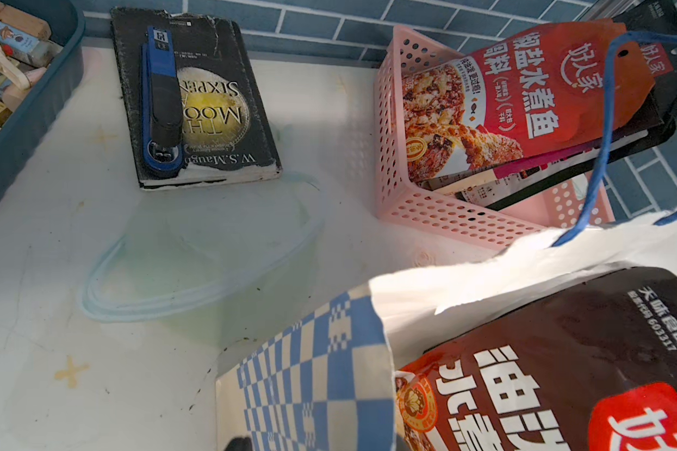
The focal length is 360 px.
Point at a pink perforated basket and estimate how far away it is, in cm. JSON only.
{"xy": [409, 205], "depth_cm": 43.0}
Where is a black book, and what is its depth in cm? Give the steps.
Location: (227, 139)
Edge pixels: (124, 105), (255, 82)
Size in the image = √((255 − 124)² + (105 − 82)²) = 133 px
Physical size ≈ 14.8 cm
Distance = focal length × physical size / size in the image = 360 × 14.8 / 133 = 40.1 cm
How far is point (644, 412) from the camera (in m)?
0.154
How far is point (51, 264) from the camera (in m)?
0.313
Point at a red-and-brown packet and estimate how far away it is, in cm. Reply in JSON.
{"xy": [510, 103], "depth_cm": 41.3}
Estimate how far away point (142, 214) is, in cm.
35.7
